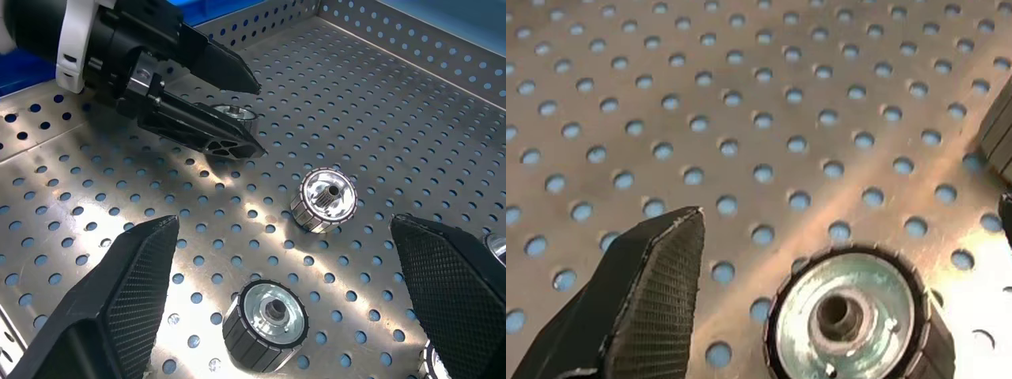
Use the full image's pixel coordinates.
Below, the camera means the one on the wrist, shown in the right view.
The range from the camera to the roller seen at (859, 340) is 5 inches.
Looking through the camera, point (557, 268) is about 6 inches away.
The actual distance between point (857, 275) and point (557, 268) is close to 3 inches.
